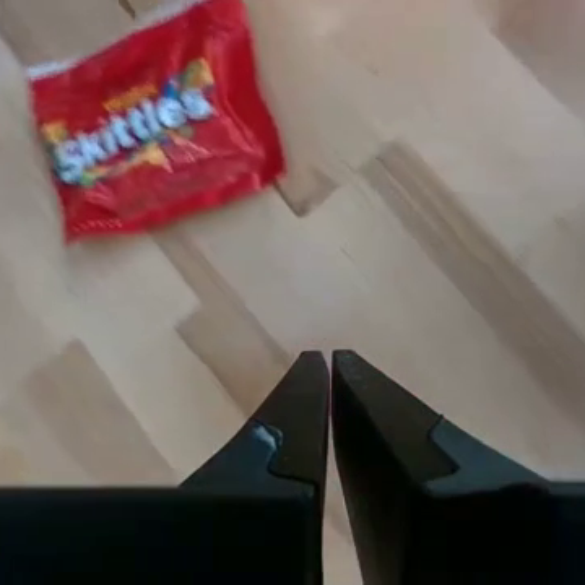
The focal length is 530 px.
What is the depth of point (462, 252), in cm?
16.8
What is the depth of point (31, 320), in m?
0.191
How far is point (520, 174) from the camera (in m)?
0.166
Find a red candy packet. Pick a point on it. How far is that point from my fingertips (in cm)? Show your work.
Where the fingertips would meet: at (339, 379), depth ≈ 10.9 cm
Red candy packet: at (155, 121), depth ≈ 17.9 cm
Forward = object depth − fingertip depth = 17.9 − 10.9 = 7.0 cm
Right of the fingertips ≈ -5.6 cm
Down from the fingertips ≈ -7.5 cm
Distance = √(forward² + right² + down²) = √(7.0² + (-5.6)² + (-7.5)²) = 11.7 cm
